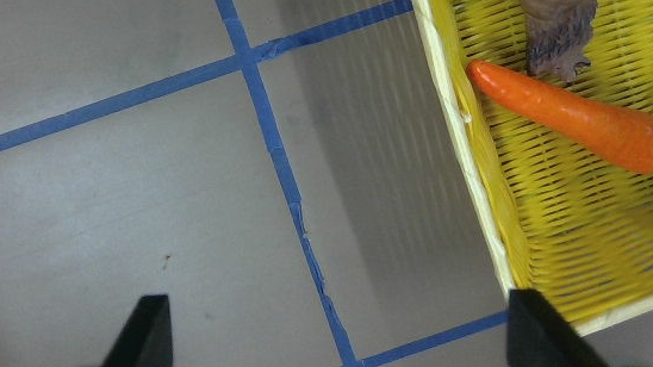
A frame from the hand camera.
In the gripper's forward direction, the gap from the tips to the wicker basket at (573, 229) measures 20.5 centimetres.
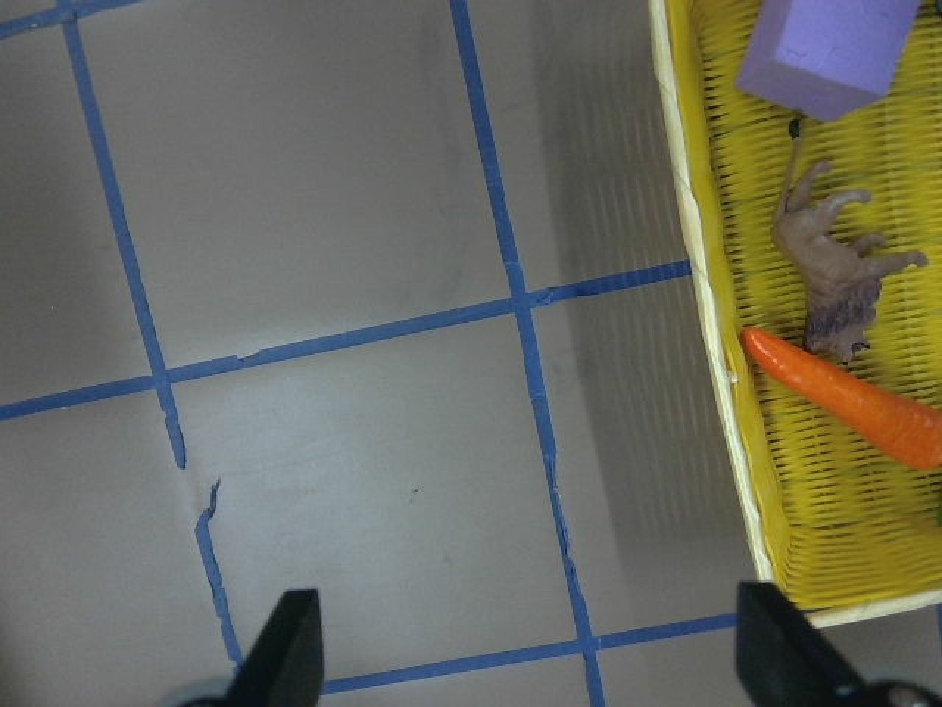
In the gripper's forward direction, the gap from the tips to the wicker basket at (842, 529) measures 25.8 centimetres.
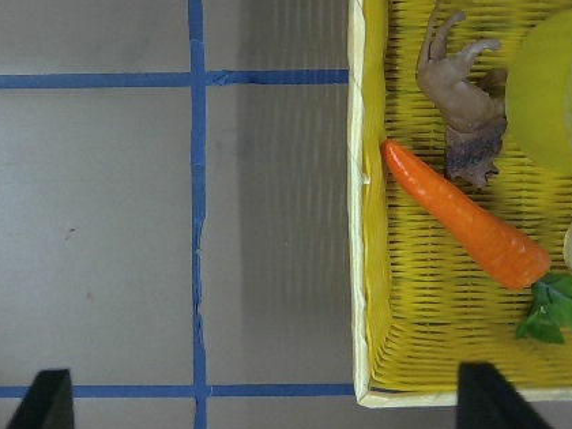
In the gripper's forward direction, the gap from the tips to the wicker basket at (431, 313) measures 28.5 centimetres.
